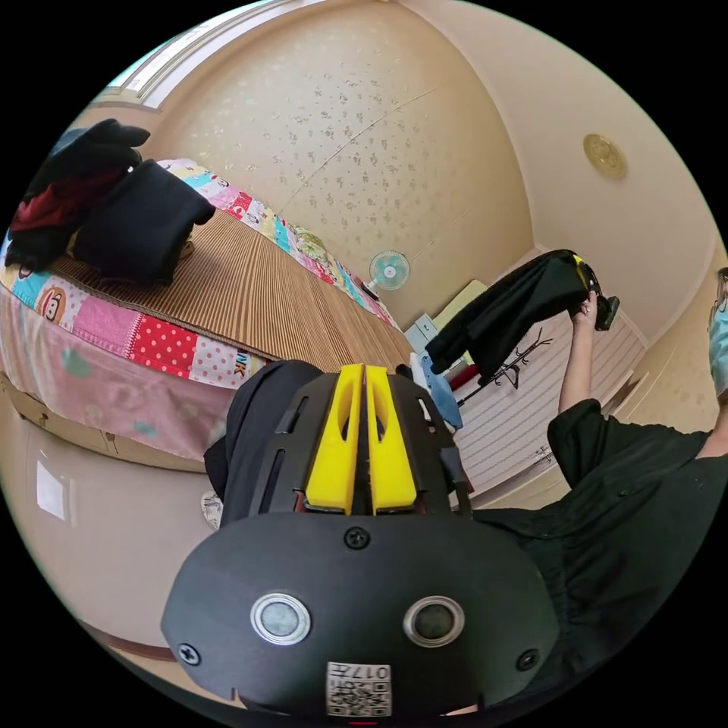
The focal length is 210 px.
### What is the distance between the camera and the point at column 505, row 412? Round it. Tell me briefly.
2.4 m, roughly.

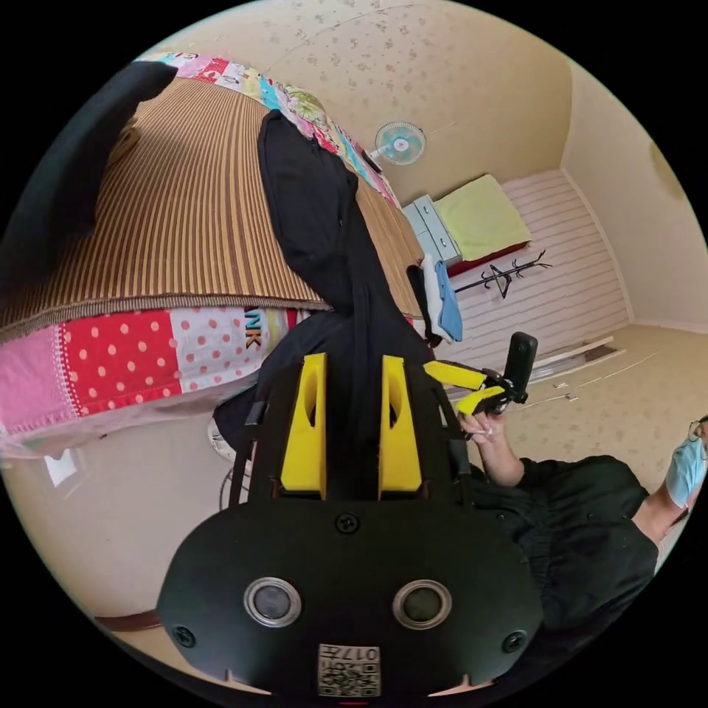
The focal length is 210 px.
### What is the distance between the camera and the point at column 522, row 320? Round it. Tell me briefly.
2.1 m, roughly.

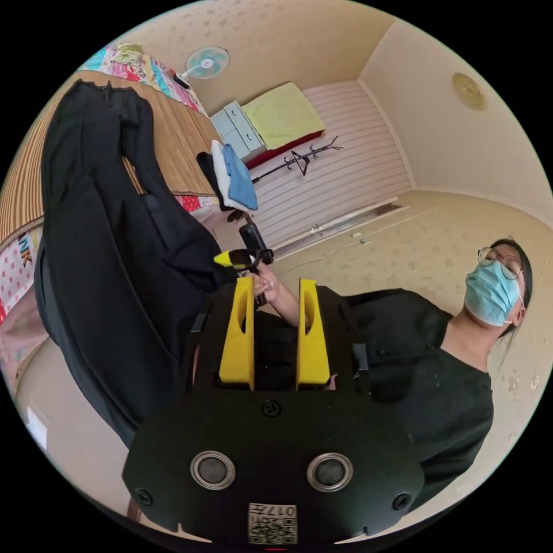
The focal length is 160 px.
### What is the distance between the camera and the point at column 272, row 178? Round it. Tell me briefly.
2.3 m, roughly.

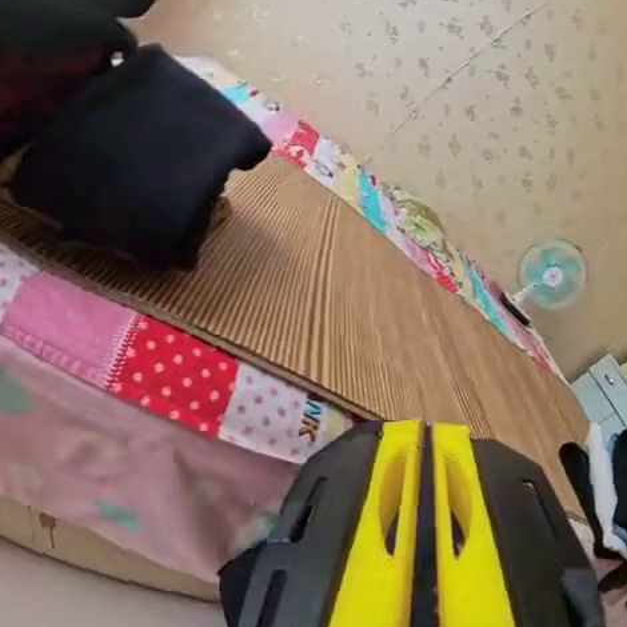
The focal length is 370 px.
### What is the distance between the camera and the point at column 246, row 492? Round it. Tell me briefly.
0.4 m, roughly.

